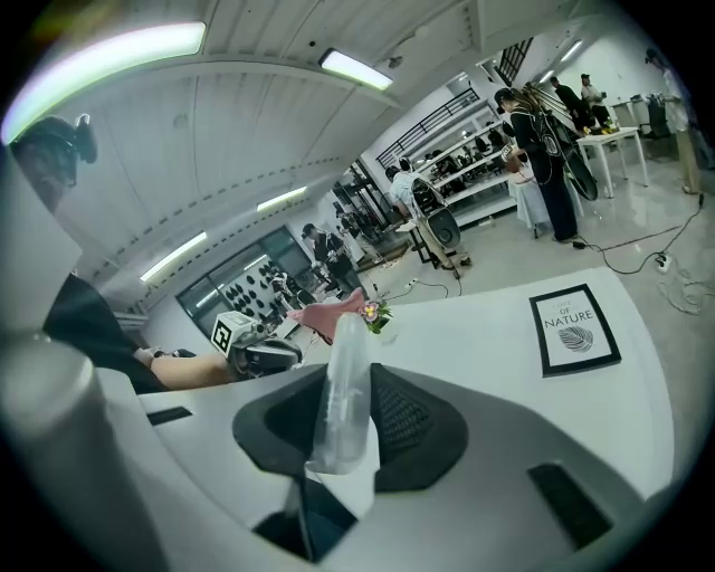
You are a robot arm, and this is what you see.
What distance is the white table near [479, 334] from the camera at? 0.35 meters
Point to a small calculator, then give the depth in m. I can't tell, because I don't see any small calculator.
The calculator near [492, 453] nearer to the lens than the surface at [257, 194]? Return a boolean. I don't see a calculator.
